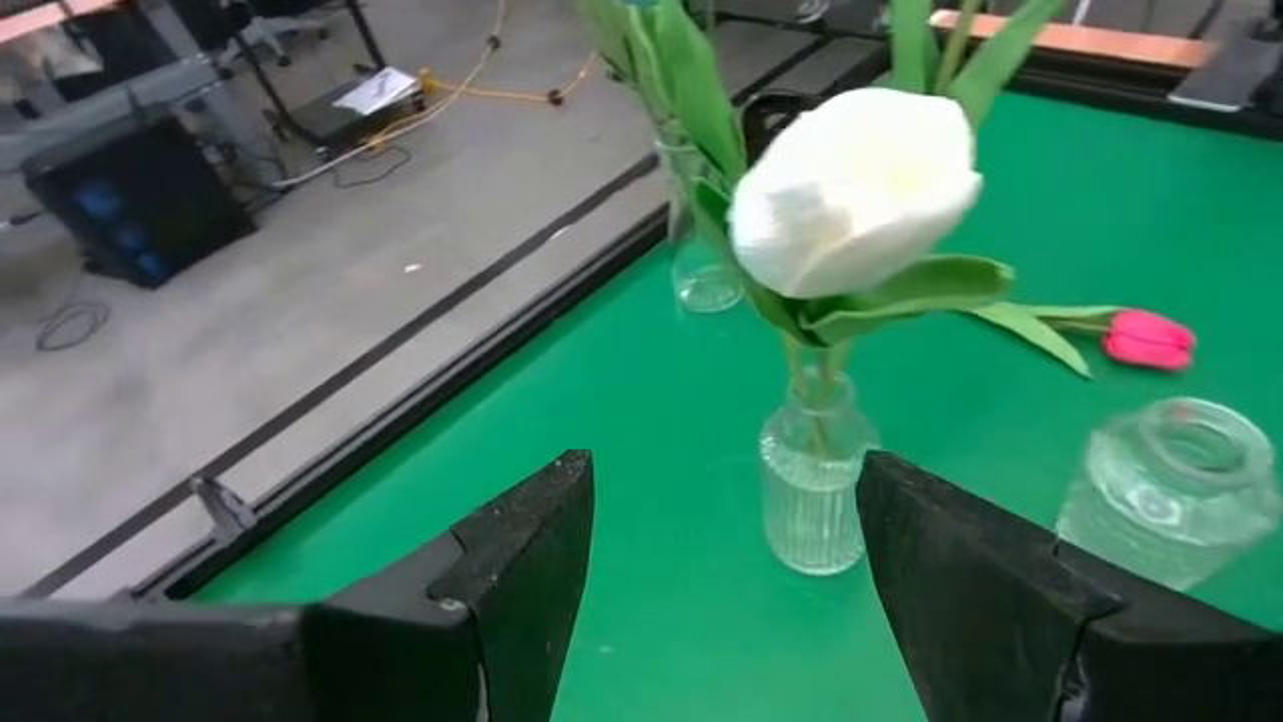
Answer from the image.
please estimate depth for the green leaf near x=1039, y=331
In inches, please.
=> Approximately 17.6 in
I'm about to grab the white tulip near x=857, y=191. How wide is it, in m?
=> Approximately 0.039 m
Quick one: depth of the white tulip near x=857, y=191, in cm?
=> Approximately 8.8 cm
